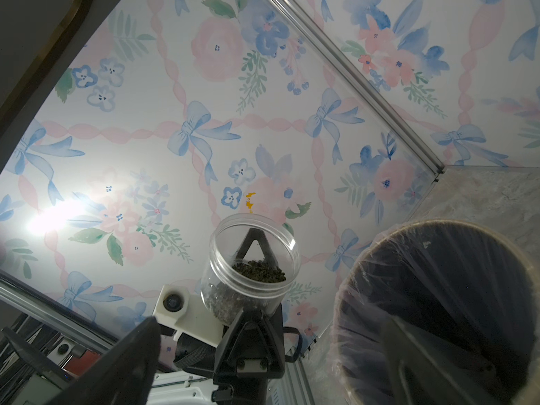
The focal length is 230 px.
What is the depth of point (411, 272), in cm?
35.0
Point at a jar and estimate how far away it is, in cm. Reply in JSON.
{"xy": [232, 293], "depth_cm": 19.1}
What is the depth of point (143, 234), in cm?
63.8
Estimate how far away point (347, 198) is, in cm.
74.0
